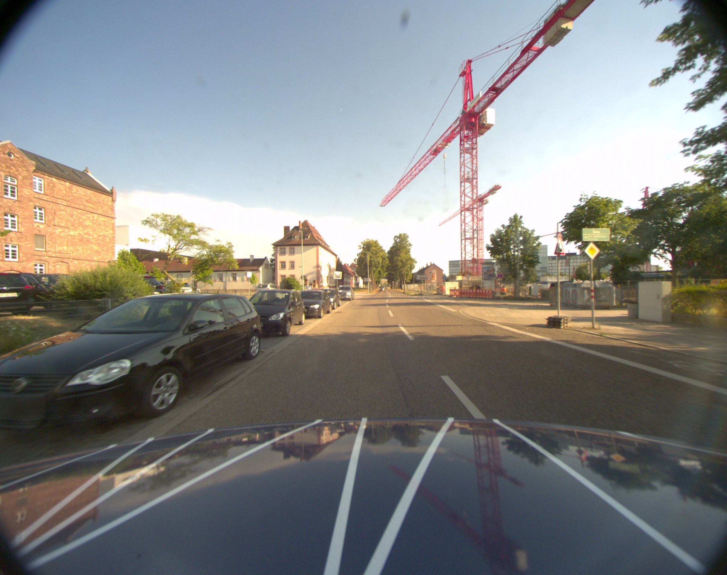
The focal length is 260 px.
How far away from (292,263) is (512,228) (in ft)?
156

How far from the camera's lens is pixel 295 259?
61399 millimetres

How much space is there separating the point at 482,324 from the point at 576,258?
1499 cm

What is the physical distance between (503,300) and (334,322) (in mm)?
21232

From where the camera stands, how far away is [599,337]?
7541 mm

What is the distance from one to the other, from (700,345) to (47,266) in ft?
196

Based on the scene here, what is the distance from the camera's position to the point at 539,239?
2794 cm

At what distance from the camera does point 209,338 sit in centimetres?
412

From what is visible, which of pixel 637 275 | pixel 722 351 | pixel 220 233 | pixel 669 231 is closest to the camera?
pixel 722 351

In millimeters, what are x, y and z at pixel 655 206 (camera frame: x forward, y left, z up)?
(23087, -26282, 7535)

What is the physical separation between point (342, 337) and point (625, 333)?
9.03 metres

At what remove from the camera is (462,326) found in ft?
31.7

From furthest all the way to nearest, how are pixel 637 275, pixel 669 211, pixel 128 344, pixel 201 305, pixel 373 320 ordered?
pixel 637 275 > pixel 669 211 > pixel 373 320 > pixel 201 305 > pixel 128 344

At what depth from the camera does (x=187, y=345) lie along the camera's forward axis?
11.9 feet

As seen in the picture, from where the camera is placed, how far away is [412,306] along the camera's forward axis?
62.8ft

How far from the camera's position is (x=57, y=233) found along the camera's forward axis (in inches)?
1420

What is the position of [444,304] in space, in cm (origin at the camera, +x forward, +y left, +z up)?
(2004, -626, -111)

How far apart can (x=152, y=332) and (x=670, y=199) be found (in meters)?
37.5

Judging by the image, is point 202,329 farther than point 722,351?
No

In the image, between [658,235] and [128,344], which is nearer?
[128,344]

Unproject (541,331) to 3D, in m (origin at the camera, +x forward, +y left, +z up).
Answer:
(8.59, -5.94, -1.38)

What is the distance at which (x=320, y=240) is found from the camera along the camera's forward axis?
66658 mm

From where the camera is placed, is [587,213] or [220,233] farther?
[587,213]
